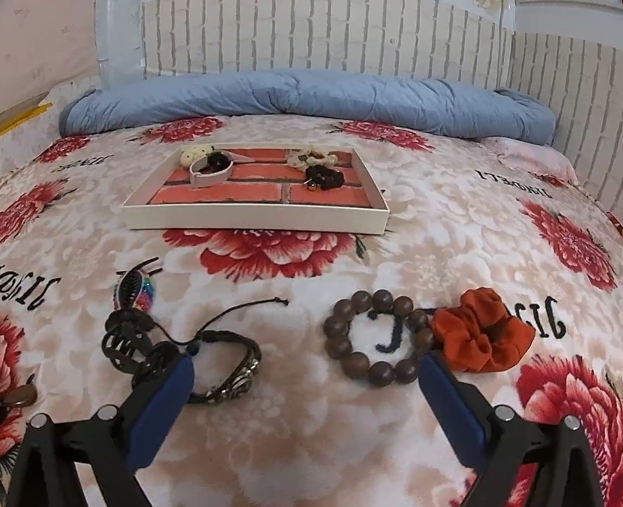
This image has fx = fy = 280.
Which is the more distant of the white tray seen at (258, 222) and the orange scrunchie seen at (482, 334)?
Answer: the white tray
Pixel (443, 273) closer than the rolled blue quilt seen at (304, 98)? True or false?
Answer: true
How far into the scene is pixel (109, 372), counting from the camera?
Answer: approx. 164 millimetres
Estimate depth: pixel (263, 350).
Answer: approx. 201 millimetres
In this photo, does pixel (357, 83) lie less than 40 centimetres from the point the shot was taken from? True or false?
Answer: false
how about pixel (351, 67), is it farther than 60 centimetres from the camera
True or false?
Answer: true
